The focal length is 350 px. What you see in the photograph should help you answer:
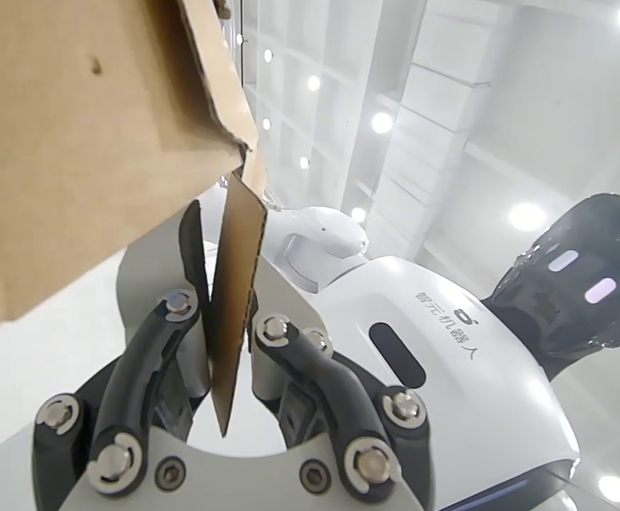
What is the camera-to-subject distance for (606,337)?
1.523 feet

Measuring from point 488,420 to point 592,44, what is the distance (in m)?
4.097

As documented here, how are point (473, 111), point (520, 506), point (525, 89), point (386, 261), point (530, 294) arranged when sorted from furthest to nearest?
point (473, 111)
point (525, 89)
point (530, 294)
point (386, 261)
point (520, 506)

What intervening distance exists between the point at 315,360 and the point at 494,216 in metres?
4.615

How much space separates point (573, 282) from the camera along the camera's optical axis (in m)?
0.470

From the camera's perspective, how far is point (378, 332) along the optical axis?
1.193 feet

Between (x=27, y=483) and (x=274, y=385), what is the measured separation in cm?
34.9

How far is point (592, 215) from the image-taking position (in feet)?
1.575

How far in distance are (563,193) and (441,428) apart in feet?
13.412

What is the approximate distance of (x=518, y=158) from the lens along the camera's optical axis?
3871 millimetres

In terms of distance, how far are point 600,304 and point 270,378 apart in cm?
50.4

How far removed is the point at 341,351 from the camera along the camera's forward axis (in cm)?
36.3

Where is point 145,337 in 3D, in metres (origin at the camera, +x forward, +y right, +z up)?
(0.076, -0.038, -0.020)

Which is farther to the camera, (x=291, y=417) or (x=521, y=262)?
(x=521, y=262)

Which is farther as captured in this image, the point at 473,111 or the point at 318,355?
the point at 473,111

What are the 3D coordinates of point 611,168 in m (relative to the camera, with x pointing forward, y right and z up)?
(3.258, 2.570, 0.746)

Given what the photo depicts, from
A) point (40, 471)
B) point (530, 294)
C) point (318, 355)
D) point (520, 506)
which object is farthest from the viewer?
point (530, 294)

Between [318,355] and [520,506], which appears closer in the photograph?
[318,355]

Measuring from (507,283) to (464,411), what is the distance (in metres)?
0.262

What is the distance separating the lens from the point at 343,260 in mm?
534

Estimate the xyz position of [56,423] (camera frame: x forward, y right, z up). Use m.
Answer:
(0.062, -0.051, -0.035)

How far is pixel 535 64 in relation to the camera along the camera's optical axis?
3517 millimetres

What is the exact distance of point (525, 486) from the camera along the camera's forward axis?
321 millimetres
